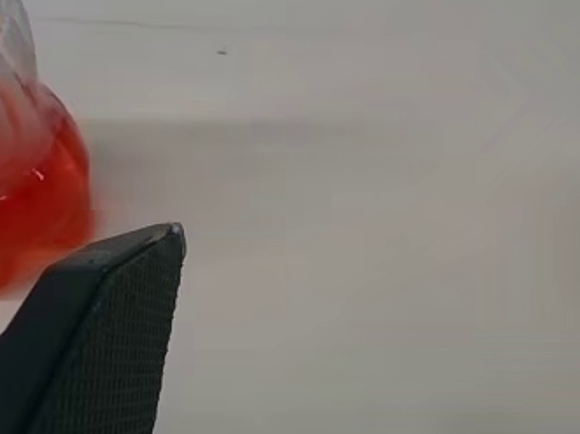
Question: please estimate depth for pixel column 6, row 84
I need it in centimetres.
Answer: About 20.0 centimetres.

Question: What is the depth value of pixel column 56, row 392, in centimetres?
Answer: I'd say 6.6 centimetres.

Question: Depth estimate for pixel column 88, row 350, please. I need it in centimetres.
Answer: 7.2 centimetres from the camera.

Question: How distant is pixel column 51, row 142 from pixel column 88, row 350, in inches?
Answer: 6.2 inches or so.

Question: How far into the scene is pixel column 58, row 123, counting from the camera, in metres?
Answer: 0.223 metres, roughly.

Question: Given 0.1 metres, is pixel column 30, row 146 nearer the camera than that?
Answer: nope

